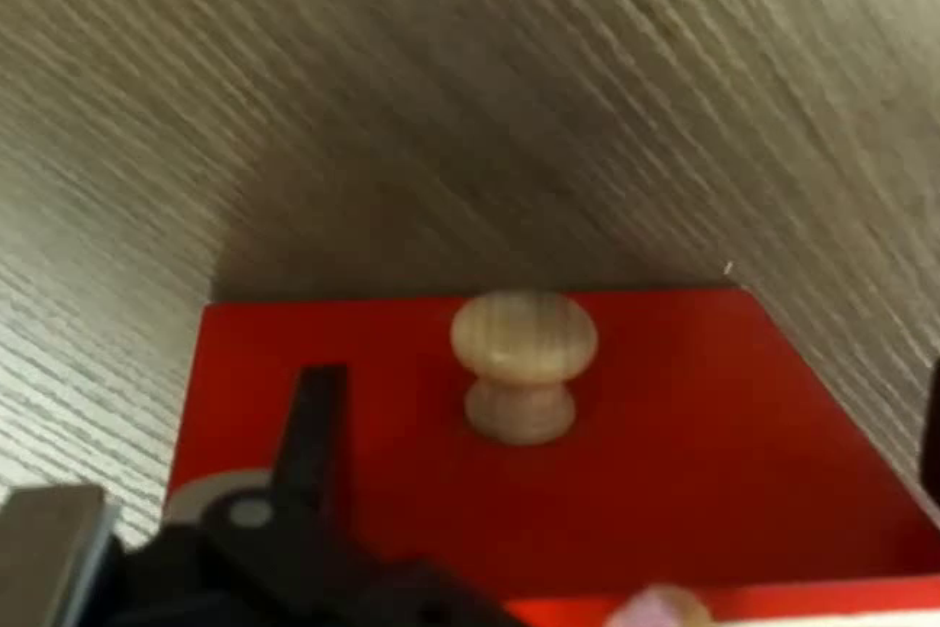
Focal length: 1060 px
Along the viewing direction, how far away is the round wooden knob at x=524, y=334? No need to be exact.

19 cm.

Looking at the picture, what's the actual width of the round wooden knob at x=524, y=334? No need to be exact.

2 cm.

